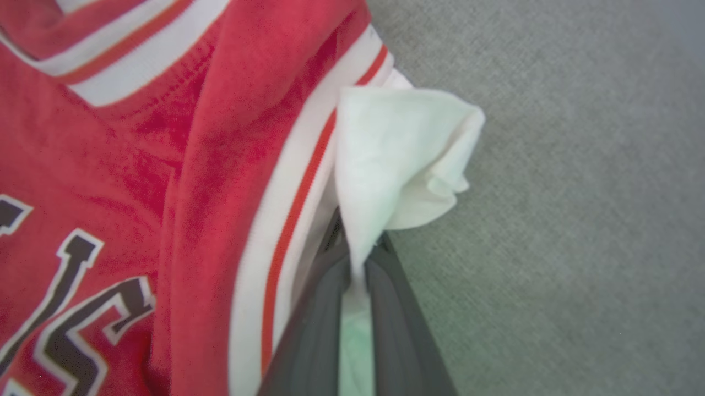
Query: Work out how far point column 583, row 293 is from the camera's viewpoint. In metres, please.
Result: 0.104 m or so.
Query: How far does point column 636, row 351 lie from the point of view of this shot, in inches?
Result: That's 4.2 in.
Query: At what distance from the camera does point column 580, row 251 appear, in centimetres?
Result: 10.4 cm, roughly.
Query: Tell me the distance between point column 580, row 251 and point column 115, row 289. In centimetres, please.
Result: About 17.4 cm, straight-line.
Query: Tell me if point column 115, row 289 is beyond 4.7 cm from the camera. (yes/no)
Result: Yes.
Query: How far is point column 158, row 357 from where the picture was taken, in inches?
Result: Close to 3.3 in.
